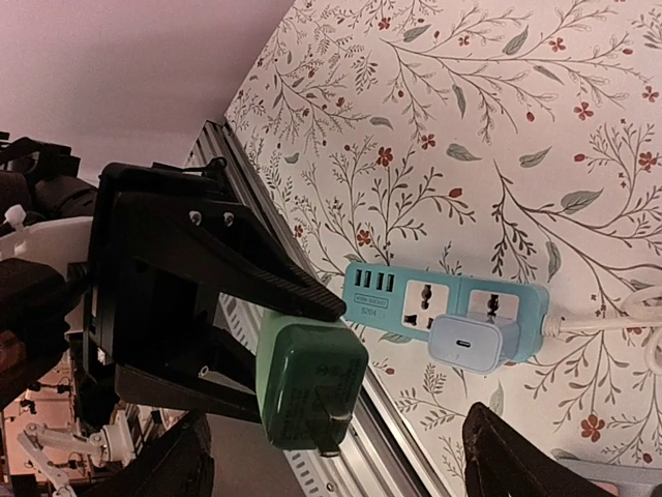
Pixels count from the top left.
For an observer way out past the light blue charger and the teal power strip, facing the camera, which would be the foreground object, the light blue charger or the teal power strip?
the teal power strip
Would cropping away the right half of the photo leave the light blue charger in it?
no
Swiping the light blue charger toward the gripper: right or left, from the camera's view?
left
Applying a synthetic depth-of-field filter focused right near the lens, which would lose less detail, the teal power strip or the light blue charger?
the light blue charger
